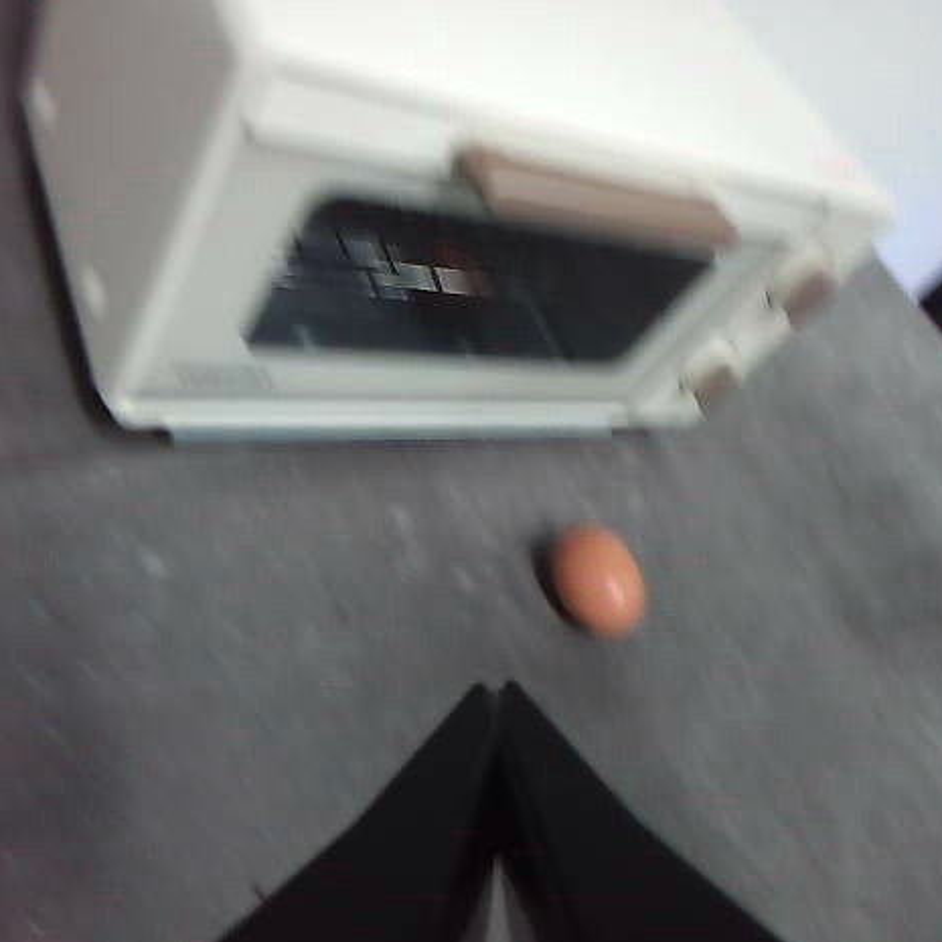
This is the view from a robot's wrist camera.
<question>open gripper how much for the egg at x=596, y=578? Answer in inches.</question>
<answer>1.8in</answer>
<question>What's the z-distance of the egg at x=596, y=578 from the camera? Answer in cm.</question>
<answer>46.6cm</answer>
